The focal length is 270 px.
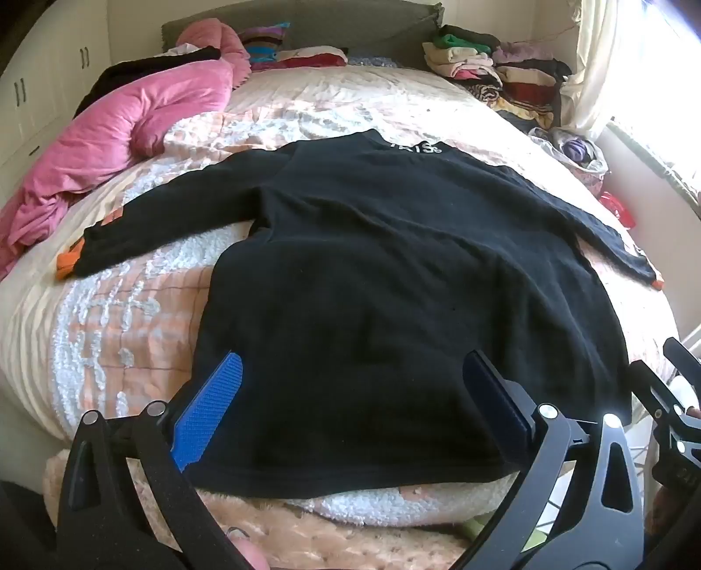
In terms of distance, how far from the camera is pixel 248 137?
0.429 meters

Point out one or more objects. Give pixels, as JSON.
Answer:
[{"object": "cuffs", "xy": [66, 265]}, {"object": "bed", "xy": [110, 333]}, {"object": "pink quilt", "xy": [132, 132]}]

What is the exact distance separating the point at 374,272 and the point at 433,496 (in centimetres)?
17.8

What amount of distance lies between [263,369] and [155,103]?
2.147 feet

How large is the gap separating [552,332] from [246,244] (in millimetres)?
275

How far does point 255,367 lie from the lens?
0.161 metres

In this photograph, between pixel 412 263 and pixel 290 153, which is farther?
pixel 290 153

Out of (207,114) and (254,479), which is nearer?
(254,479)

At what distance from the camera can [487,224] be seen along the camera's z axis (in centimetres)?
28.2

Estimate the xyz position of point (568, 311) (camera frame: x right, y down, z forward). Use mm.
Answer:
(215, 32, 201)

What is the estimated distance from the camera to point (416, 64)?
4.783ft

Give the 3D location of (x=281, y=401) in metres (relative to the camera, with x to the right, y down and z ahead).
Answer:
(-0.042, 0.076, 0.153)

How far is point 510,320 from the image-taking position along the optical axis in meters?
0.193

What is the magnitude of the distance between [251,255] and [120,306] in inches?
5.66

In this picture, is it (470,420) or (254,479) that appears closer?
(254,479)

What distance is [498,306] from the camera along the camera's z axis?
0.201 m

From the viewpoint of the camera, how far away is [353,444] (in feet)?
0.475

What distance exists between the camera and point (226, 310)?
0.175 metres
